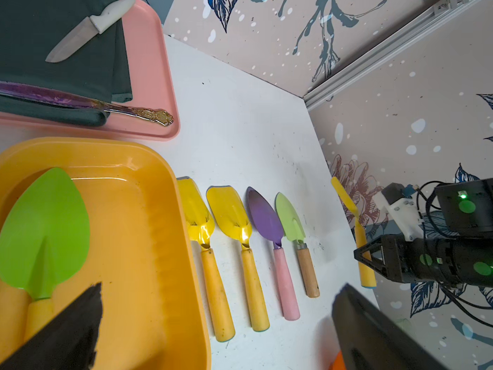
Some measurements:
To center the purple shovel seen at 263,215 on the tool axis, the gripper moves 7.4cm to the right and 17.6cm down.
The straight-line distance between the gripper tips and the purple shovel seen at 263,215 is 32.5cm.
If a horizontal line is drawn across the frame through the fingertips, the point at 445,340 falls below it.
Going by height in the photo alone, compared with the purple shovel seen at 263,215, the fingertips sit lower.
